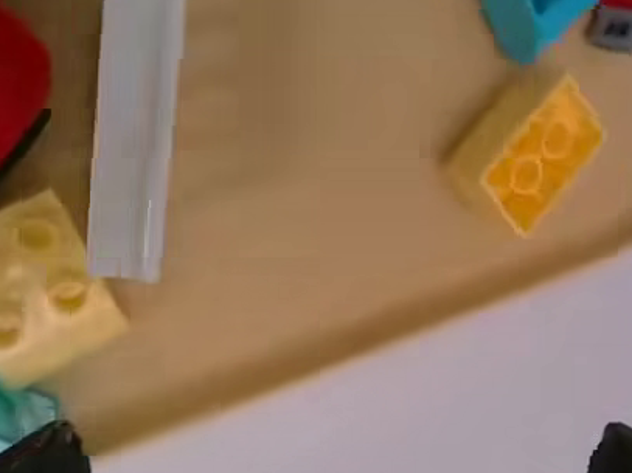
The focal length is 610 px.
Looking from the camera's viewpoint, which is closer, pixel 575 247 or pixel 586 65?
pixel 586 65

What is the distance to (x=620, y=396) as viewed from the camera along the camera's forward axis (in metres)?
0.298

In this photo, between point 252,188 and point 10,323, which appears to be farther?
point 252,188

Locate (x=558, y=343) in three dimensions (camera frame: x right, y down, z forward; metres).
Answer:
(0.108, 0.048, 0.265)

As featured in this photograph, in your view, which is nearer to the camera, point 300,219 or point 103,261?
point 103,261

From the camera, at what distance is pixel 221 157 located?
174 mm

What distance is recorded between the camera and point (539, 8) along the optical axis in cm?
18.7

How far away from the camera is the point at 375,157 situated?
196 mm

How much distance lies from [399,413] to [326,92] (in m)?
0.126

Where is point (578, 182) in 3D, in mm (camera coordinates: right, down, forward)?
(106, -22, 241)

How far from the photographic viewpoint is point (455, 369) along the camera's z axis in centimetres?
24.1

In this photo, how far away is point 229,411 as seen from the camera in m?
0.196

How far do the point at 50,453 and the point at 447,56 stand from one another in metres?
0.166

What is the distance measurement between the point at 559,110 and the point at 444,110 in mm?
39

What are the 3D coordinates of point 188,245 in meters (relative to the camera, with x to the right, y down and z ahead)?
(-0.037, 0.003, 0.176)

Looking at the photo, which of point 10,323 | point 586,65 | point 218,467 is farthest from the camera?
point 586,65

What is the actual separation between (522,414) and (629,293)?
7.8cm

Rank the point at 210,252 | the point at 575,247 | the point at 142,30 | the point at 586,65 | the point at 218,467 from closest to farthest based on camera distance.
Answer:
the point at 142,30, the point at 210,252, the point at 218,467, the point at 586,65, the point at 575,247

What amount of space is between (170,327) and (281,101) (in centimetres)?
7.4

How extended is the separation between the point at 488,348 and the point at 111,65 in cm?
18.5

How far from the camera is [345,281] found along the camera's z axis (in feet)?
0.663

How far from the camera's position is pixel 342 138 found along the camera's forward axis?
0.621 feet

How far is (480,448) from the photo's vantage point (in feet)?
0.853
